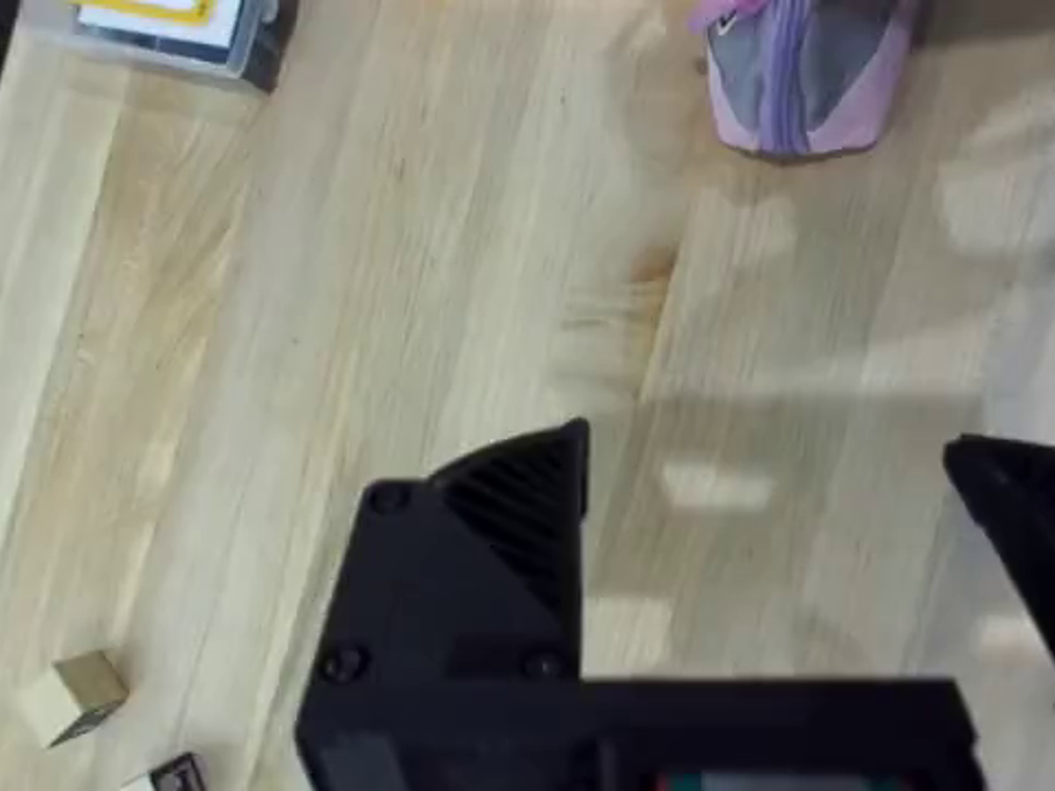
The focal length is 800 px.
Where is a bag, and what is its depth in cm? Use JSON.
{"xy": [807, 56], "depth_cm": 29.6}
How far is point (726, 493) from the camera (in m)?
0.356
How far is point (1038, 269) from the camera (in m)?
0.335
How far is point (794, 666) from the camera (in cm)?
34.6
